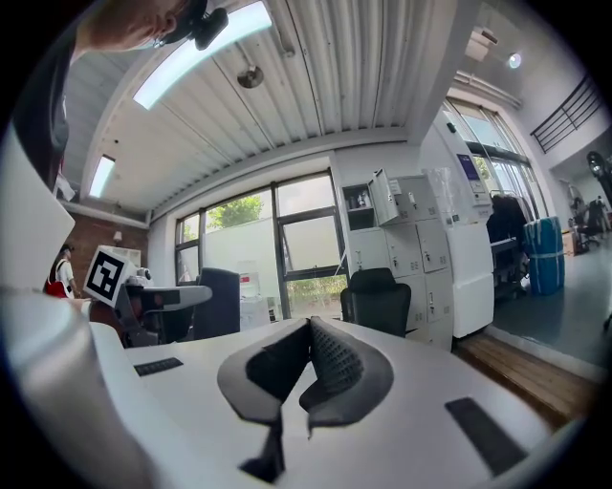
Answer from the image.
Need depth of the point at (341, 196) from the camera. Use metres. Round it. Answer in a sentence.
I'd say 1.3 metres.
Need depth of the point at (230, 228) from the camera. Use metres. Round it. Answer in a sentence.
I'd say 2.4 metres.
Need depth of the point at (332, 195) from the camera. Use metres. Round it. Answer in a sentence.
I'd say 2.1 metres.
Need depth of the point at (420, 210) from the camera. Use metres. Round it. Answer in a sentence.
I'd say 1.1 metres.
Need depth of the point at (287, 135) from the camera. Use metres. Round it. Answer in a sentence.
I'd say 1.7 metres.
